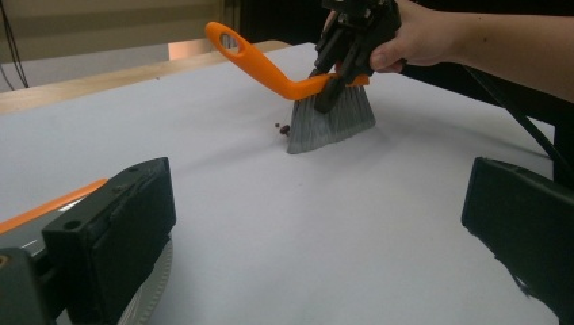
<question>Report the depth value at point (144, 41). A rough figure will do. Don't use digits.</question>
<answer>sixty inches</answer>
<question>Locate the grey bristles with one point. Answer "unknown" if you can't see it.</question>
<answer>(330, 122)</answer>
